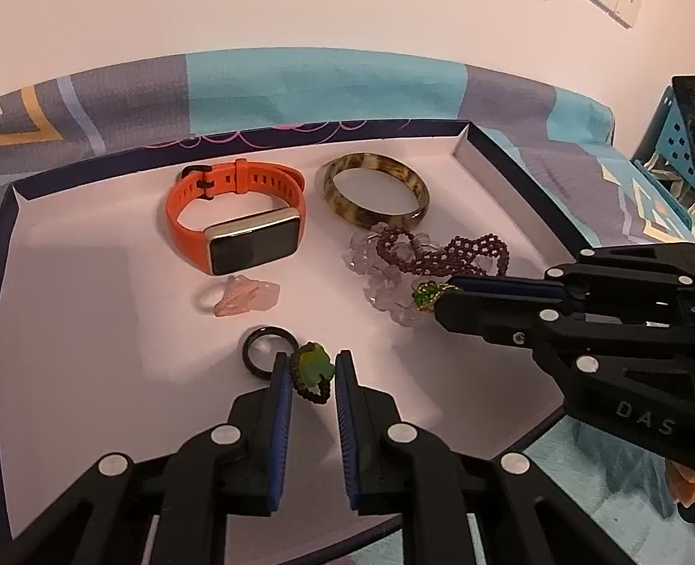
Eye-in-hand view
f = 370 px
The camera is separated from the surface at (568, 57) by 35 centimetres.
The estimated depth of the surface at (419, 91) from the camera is 29 centimetres.
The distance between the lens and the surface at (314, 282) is 16 centimetres.
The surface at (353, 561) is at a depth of 10 centimetres.
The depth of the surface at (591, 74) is 39 centimetres.
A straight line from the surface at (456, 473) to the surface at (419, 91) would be 31 centimetres long.
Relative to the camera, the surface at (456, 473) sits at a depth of 7 centimetres.
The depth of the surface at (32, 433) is 9 centimetres.
